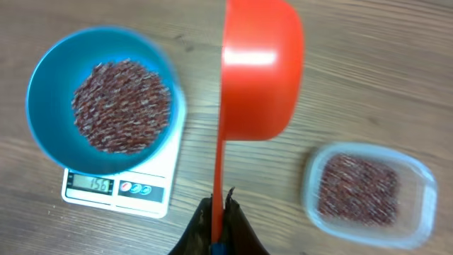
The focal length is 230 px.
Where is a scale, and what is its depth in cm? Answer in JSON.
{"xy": [132, 192], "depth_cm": 32.8}
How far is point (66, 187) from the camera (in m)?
0.326
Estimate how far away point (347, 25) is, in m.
0.378
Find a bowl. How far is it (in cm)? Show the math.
Location: (101, 44)
Endpoints: (102, 27), (102, 173)
Span in pixels = 173 - 27 = 146 px
Actual span ≈ 16.4 cm
Depth = focal length × actual span / span in pixels = 230 × 16.4 / 146 = 25.8 cm
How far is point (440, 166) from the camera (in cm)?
36.8
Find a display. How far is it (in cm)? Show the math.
Location: (88, 183)
Endpoints: (73, 180), (109, 186)
Span in pixels = √((109 - 73)² + (186 - 180)²) = 36 px
Actual span ≈ 5.3 cm
Depth = focal length × actual span / span in pixels = 230 × 5.3 / 36 = 33.9 cm
